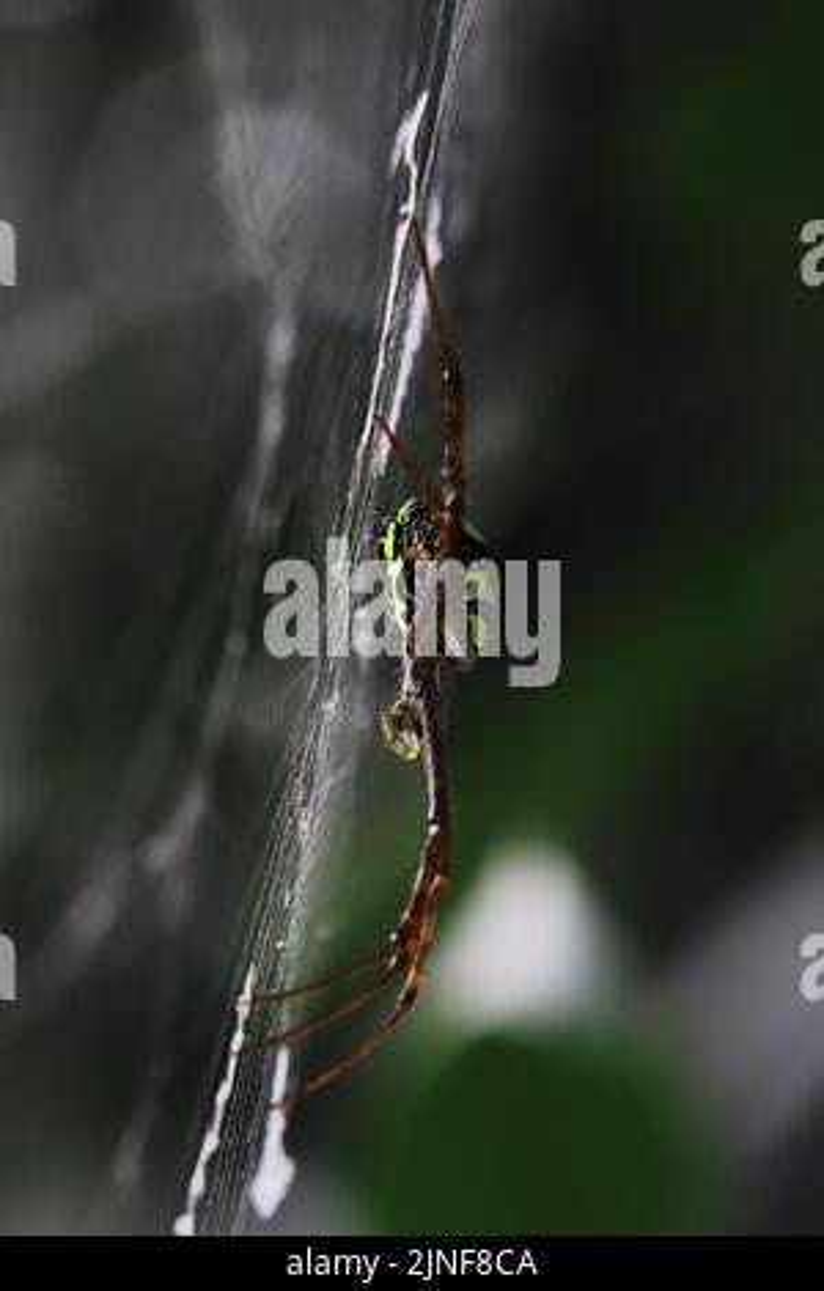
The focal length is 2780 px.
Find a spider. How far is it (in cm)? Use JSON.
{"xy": [407, 721], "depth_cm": 15.8}
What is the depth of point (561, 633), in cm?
20.3
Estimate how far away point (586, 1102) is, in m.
0.178
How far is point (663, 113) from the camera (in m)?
0.208
